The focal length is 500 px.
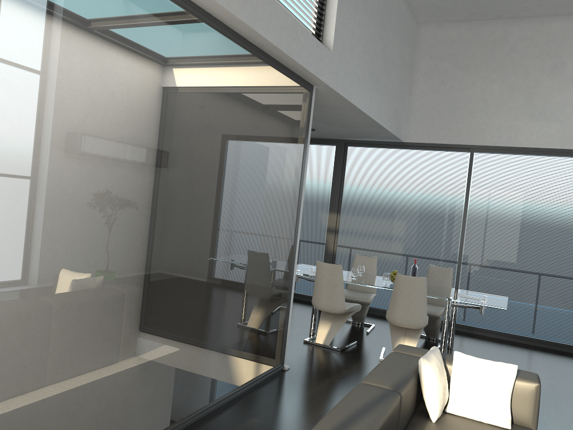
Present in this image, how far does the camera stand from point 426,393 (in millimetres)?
2926

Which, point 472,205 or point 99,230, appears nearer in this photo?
point 99,230

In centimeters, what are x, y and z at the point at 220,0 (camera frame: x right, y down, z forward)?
(-39, -126, 293)

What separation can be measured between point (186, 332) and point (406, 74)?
550 centimetres

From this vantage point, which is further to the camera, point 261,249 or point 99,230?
point 261,249

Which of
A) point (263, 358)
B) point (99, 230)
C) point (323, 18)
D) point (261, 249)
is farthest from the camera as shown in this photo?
point (323, 18)

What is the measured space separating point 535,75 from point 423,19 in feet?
5.88

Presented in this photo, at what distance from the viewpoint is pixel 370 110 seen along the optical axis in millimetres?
5875

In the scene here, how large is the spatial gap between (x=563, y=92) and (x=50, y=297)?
22.6 feet

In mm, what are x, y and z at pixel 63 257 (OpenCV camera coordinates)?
(-1032, 198, 2296)

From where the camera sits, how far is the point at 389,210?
7.68 m

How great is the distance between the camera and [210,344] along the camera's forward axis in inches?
139

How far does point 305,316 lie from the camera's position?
23.2 feet

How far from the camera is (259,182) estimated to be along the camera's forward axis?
392 cm

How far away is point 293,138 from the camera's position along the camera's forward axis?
14.4ft

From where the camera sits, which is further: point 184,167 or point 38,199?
point 184,167

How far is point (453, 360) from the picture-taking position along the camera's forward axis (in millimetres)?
3162

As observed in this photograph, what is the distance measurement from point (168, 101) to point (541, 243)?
583 centimetres

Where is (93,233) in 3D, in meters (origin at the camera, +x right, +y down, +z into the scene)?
(-0.95, 0.09, 2.45)

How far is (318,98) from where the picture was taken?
521 centimetres

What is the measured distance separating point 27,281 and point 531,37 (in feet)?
23.3

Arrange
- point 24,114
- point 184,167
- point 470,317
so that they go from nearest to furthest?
point 24,114 < point 184,167 < point 470,317

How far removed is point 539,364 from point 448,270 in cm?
149
